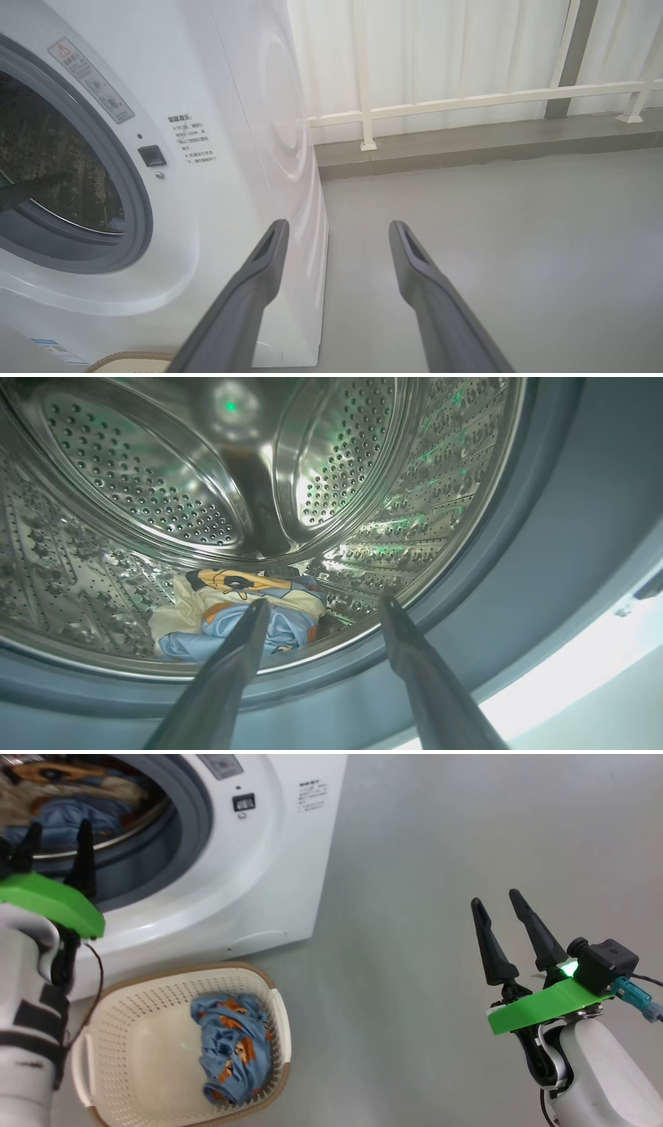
depth to the point at [298, 698]: 22 centimeters.
the point at [301, 708] depth estimate: 21 centimeters.
depth at the point at [257, 706]: 21 centimeters.
the point at [344, 690] z distance from camera: 21 centimeters.
the point at [55, 655] observed depth: 14 centimeters.
